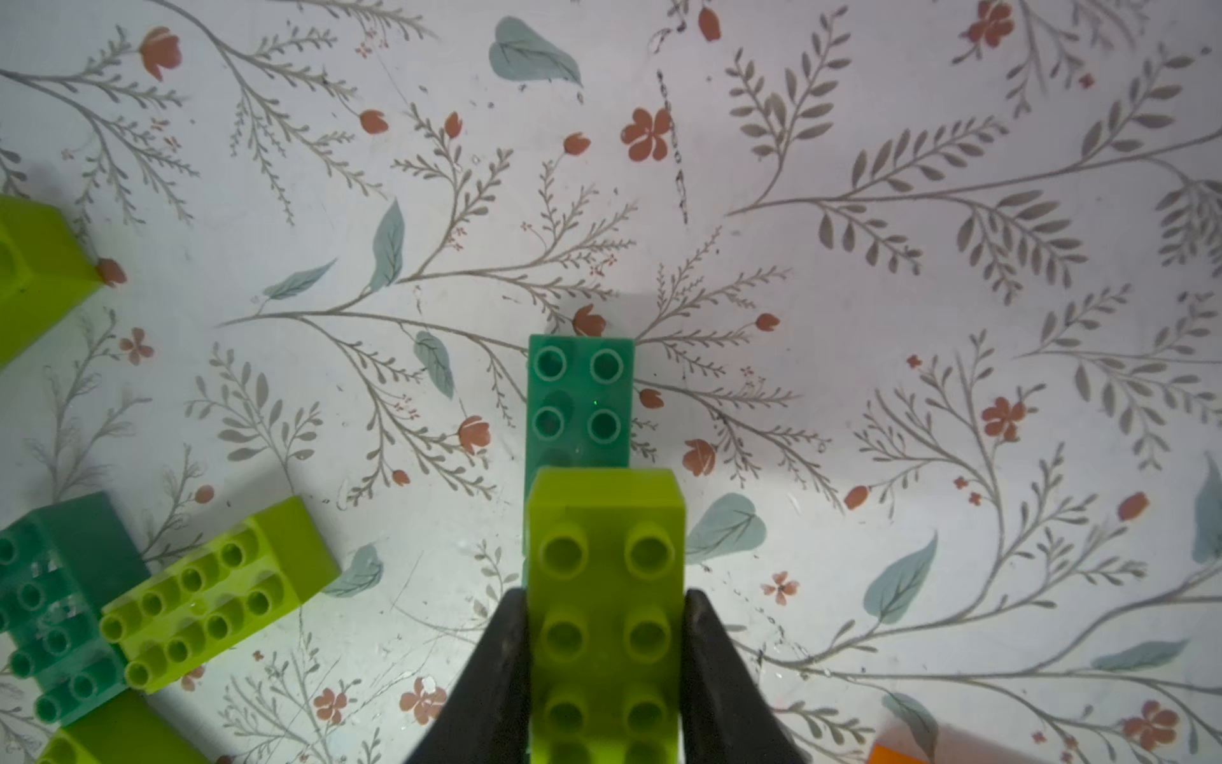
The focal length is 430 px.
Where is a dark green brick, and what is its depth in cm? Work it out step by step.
Position in the image: (580, 396)
Edge pixels: (526, 415), (631, 417)
Size in the image = √((631 − 526)² + (417 − 415)²) = 105 px
Real size ≈ 3.1 cm
Depth = focal length × real size ÷ size in the image = 430 × 3.1 ÷ 105 = 12.7 cm
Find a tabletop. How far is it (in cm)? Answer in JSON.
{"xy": [925, 396], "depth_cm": 13.8}
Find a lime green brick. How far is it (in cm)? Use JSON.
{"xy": [605, 528], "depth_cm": 8.2}
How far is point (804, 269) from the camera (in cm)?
13.9
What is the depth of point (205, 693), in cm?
16.2
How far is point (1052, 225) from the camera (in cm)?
13.3
